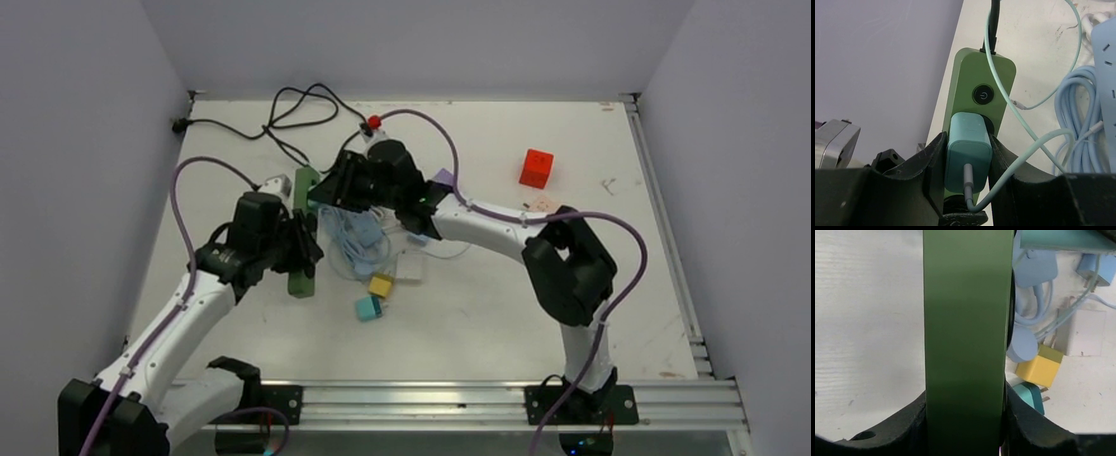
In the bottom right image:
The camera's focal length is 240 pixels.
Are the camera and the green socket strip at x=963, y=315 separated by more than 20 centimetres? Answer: no
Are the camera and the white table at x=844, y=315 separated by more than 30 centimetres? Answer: no
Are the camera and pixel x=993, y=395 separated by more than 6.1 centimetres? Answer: yes
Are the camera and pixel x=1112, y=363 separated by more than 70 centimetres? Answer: no
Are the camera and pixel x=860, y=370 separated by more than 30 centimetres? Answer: no
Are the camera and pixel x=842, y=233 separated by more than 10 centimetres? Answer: yes
